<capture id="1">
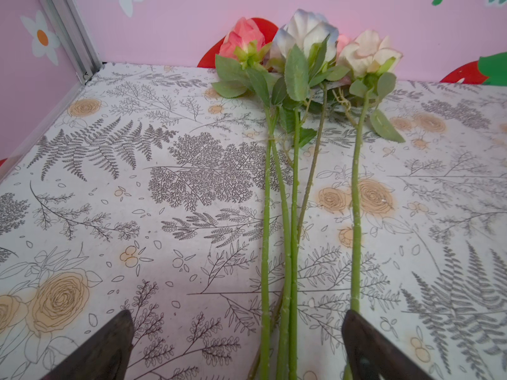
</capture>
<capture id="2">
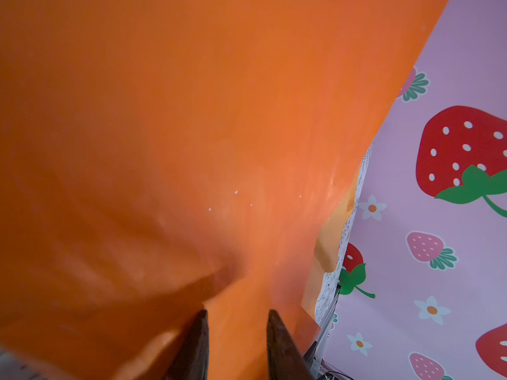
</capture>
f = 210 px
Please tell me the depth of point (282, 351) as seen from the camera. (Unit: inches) Roughly 2.6 inches.
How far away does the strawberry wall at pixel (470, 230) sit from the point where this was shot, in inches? Roughly 18.7 inches.
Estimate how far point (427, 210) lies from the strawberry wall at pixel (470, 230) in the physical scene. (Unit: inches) Roughly 3.1 inches.
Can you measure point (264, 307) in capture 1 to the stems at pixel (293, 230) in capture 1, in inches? Roughly 2.4 inches.
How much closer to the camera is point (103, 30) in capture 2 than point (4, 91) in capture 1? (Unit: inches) 9.2 inches.
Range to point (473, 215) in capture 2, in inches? Roughly 18.6 inches.
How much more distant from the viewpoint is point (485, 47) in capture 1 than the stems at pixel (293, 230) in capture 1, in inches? Roughly 7.6 inches.
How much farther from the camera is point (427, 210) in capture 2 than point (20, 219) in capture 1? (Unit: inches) 13.2 inches.
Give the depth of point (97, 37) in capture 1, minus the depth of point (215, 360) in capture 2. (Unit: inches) 8.8 inches.
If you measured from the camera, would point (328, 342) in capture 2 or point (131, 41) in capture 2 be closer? Point (131, 41) in capture 2.
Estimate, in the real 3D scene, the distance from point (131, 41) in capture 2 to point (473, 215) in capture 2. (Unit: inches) Roughly 25.5 inches.
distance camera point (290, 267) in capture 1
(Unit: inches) Roughly 6.4 inches.
